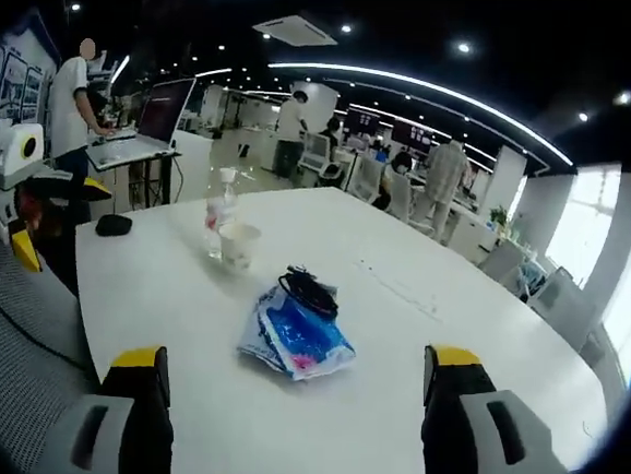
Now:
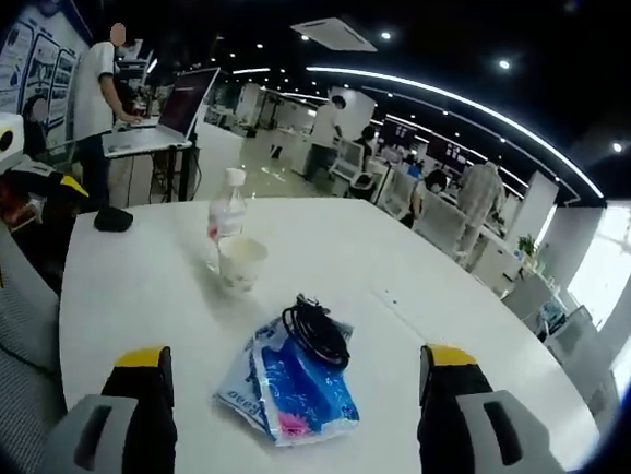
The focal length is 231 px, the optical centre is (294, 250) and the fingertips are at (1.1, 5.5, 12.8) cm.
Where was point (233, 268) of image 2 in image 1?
[234, 248]
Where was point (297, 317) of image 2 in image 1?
[291, 281]
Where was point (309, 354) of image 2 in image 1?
[306, 306]
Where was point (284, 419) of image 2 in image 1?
[295, 359]
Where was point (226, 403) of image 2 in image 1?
[247, 352]
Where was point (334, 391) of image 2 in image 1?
[331, 330]
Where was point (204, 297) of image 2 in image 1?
[210, 277]
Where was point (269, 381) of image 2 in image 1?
[277, 333]
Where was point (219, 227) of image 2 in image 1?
[218, 217]
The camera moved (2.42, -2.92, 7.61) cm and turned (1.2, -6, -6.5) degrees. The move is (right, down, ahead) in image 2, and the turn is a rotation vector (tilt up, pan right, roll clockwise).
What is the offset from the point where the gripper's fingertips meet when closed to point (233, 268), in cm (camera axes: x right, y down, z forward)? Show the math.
Same point in image 1: (234, 248)
Lens distortion: small
Corrected for the turn = (234, 248) rotated by (-1.2, 6, 6.5) degrees = (260, 248)
Parallax in x = 260 - 233 = 27 px
Pixels from centre = 260 - 294 = -34 px
Depth = (focal length · move right - pixels from centre · move ahead) / parallax = (231 · 2.42 - (-34) · 7.61) / 27 = (559.02 - (-258.74)) / 27 = 817.76 / 27 = 30.3 cm
Right of the camera ≈ -8.3 cm
Down from the camera ≈ 2.4 cm
Offset = (right, down, depth) - fingertips = (-8.3, 2.4, 30.3) - (1.1, 5.5, 12.8) = (-9.4, -3.1, 17.5) cm
Between the fingers? no
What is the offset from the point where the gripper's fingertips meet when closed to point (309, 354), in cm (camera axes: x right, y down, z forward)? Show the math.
Same point in image 1: (306, 306)
Lens distortion: too large to triangulate
Estimated depth ≈ 25.0 cm
Right of the camera ≈ 1.7 cm
Down from the camera ≈ 12.2 cm
Offset = (right, down, depth) - fingertips = (1.7, 12.2, 25.0) - (1.1, 5.5, 12.8) = (0.6, 6.7, 12.2) cm
Between the fingers? no
